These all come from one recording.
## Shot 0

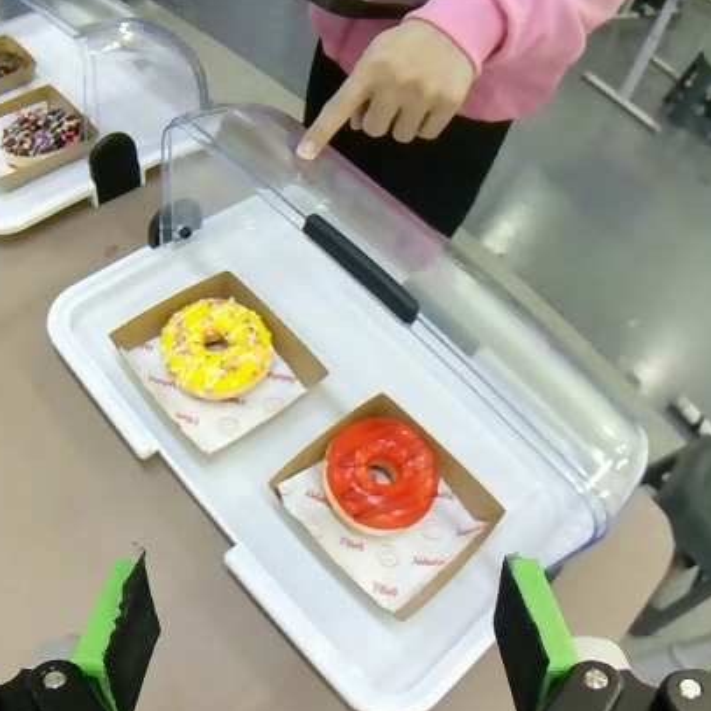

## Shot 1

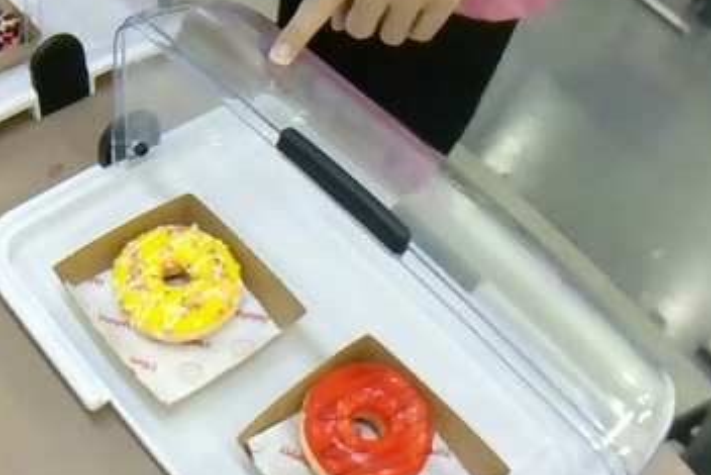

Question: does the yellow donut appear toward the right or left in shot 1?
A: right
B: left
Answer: B

